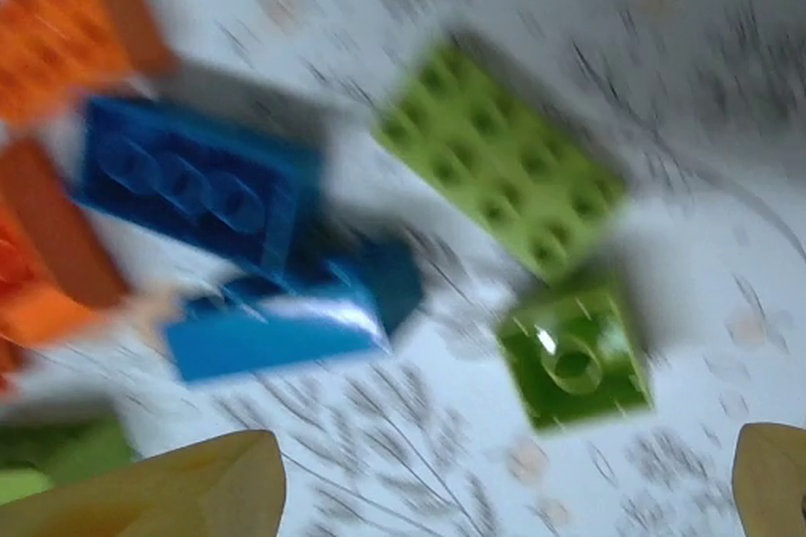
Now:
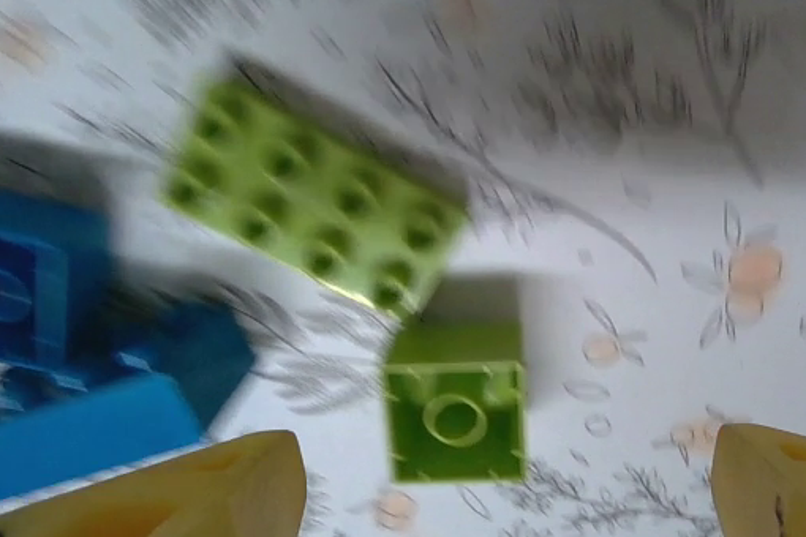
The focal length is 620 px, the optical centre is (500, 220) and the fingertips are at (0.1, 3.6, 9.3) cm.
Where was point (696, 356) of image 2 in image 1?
out of view
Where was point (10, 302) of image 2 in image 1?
[248, 216]
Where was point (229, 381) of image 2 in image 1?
[399, 314]
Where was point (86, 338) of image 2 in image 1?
[297, 257]
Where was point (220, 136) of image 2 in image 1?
[439, 88]
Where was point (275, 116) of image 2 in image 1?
[484, 77]
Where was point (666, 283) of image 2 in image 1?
out of view
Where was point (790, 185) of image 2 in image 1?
out of view
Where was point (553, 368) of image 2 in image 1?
[696, 341]
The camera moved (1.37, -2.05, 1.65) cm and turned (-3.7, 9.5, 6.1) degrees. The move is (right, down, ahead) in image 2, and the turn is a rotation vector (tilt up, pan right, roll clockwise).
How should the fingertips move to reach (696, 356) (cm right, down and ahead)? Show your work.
Same point in image 1: out of view, so can't triangulate
Estimated depth ≈ 15.7 cm
Right of the camera = (x - centre x) · depth / focal length = (696 - 500) · 15.7 / 620 = 5.0 cm
Down from the camera = (y - centre y) · depth / focal length = (356 - 220) · 15.7 / 620 = 3.4 cm
From the fingertips = (right, down, depth) - fingertips = (5.0, 3.4, 15.7) - (0.1, 3.6, 9.3) = (4.9, -0.2, 6.4) cm
If I closed now, would that point be between the fingertips? no
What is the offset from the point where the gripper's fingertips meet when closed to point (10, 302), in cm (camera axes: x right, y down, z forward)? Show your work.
Same point in image 1: (248, 216)
Lens distortion: small
Corrected for the turn = (248, 216) rotated by (3.7, -9.5, -6.1) degrees = (117, 209)
Parallax in x = 117 - 10 = 107 px
Pixels from centre = 117 - 500 = -383 px
Depth = (focal length · move right - pixels from centre · move ahead) / parallax = (620 · 1.37 - (-383) · 1.65) / 107 = (849.4 - (-631.95)) / 107 = 1481.35 / 107 = 13.8 cm
Right of the camera ≈ -11.1 cm
Down from the camera ≈ 1.9 cm
From the fingertips = (right, down, depth) - fingertips = (-11.1, 1.9, 13.8) - (0.1, 3.6, 9.3) = (-11.2, -1.7, 4.5) cm
If I closed now, would that point be between the fingertips? no
